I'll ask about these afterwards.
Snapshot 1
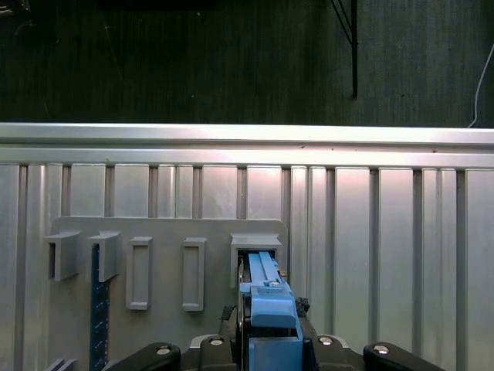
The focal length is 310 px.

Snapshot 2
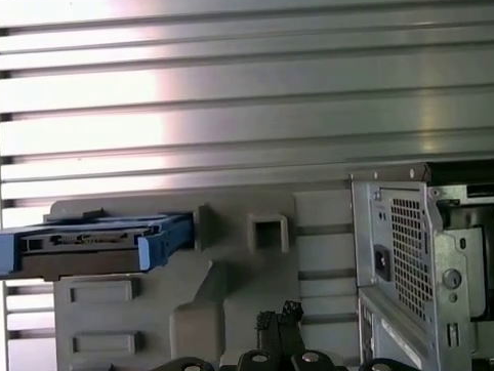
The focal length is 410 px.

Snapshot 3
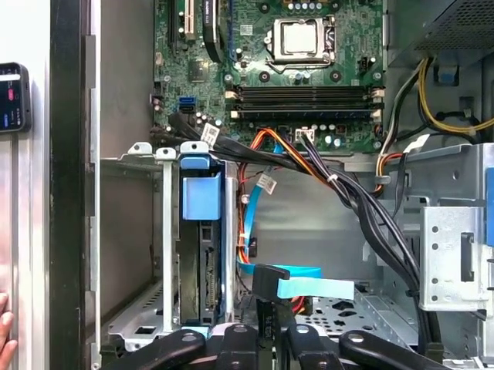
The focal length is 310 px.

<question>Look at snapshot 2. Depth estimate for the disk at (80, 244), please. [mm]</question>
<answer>215 millimeters</answer>
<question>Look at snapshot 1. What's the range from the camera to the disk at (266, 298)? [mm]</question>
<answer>119 millimeters</answer>
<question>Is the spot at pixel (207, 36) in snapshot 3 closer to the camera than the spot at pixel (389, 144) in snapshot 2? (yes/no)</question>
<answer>yes</answer>
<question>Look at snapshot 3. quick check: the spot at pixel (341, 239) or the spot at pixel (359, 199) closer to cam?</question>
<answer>the spot at pixel (359, 199)</answer>
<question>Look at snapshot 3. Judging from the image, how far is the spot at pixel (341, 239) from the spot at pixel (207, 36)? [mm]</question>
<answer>249 millimeters</answer>
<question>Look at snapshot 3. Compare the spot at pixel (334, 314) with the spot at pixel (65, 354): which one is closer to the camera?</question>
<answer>the spot at pixel (65, 354)</answer>
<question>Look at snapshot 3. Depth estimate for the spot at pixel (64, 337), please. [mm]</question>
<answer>175 millimeters</answer>
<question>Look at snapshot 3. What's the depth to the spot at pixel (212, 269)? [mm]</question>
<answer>195 millimeters</answer>
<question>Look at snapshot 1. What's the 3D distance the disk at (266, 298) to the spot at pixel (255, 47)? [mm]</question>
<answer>1141 millimeters</answer>
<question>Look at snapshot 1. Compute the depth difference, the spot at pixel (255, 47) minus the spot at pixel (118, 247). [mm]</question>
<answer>854 millimeters</answer>
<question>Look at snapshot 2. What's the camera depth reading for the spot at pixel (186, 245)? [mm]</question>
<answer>314 millimeters</answer>
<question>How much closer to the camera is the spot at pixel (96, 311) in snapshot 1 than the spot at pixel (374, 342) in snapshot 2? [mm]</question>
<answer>61 millimeters</answer>
